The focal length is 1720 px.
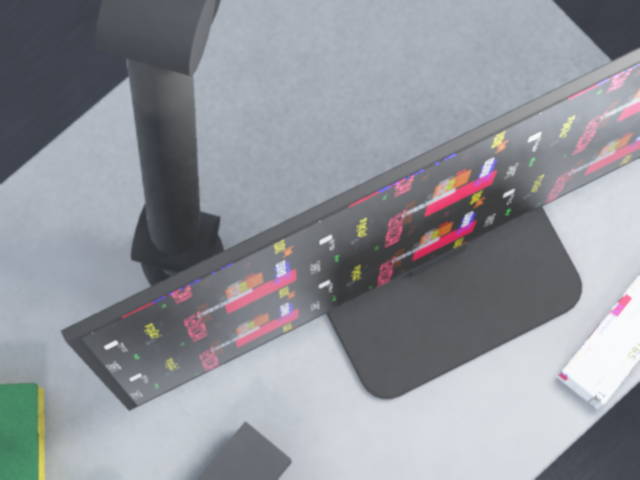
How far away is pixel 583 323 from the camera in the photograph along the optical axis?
154.9 centimetres

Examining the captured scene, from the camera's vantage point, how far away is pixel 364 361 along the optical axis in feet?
5.023

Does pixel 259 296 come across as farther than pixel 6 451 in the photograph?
No

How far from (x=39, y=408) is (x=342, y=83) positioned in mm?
406

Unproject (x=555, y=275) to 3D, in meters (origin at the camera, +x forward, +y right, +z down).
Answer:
(1.548, 0.212, 0.032)

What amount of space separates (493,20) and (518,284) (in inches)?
10.00

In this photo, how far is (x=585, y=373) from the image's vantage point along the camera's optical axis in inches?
59.08

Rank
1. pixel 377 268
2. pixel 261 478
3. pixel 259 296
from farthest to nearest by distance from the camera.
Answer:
pixel 261 478 → pixel 377 268 → pixel 259 296

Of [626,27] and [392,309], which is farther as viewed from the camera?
[626,27]

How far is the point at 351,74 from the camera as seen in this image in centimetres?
159.8

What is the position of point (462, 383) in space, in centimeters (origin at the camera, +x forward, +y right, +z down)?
(153.7, 12.7, 12.8)

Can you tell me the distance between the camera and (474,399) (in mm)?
1534

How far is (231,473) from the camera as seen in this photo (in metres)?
1.479

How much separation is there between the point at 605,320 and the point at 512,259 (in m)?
0.102

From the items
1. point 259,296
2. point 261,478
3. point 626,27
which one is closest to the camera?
point 259,296

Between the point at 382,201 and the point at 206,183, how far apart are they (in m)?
0.475

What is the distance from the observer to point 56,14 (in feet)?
7.548

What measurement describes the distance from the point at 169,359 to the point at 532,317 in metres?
0.394

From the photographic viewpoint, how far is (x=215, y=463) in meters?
1.481

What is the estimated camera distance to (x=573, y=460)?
2.176 m

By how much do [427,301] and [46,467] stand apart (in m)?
0.369

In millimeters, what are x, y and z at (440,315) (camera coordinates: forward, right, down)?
(1540, 108, 68)
